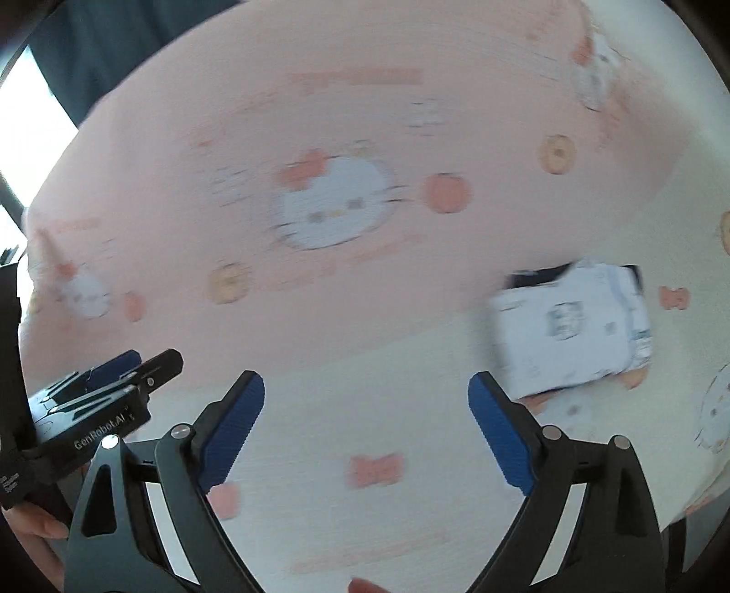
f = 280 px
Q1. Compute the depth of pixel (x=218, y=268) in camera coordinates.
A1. 37.1 cm.

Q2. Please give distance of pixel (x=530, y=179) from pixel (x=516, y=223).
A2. 7.8 cm.

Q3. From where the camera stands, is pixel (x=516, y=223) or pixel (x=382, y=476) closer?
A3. Pixel (x=382, y=476).

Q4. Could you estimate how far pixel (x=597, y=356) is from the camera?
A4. 21.4 cm.

